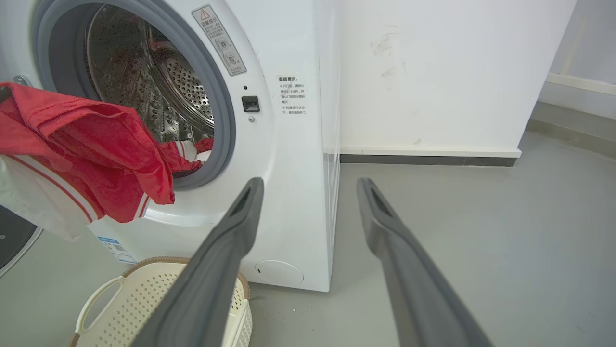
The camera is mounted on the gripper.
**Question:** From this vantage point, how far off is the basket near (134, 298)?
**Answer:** 51.2 centimetres

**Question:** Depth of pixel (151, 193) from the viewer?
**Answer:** 35.1 centimetres

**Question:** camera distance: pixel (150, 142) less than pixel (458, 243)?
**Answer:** Yep

